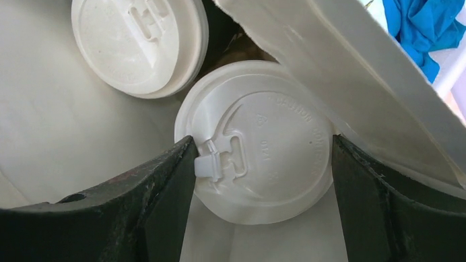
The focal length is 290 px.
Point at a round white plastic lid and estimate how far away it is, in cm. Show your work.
Pixel: (260, 132)
Edge pixels: (198, 82), (306, 209)
Size in pixels = sqrt((306 - 198)^2 + (209 - 82)^2) = 167 px
Actual size: about 8.2 cm
Depth = focal length * actual size / size in pixels = 290 * 8.2 / 167 = 14.2 cm
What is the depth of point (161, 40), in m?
0.181
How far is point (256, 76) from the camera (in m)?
0.140
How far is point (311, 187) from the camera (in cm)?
14.5
